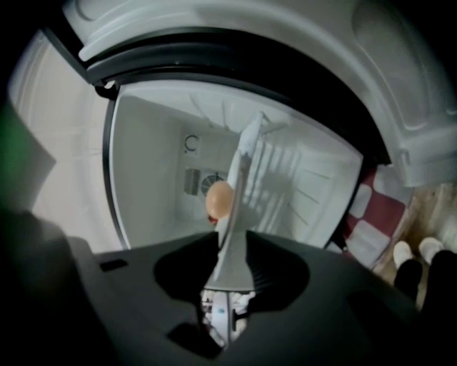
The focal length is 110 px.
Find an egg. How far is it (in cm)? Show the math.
Position in the image: (218, 200)
Opposite edges: (219, 180), (219, 219)
Size in pixels = 219 − 180 = 39 px
Actual size ≈ 5.6 cm
Depth = focal length × actual size / size in pixels = 110 × 5.6 / 39 = 15.8 cm
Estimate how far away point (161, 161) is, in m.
0.23
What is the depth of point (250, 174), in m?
0.34
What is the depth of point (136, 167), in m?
0.16
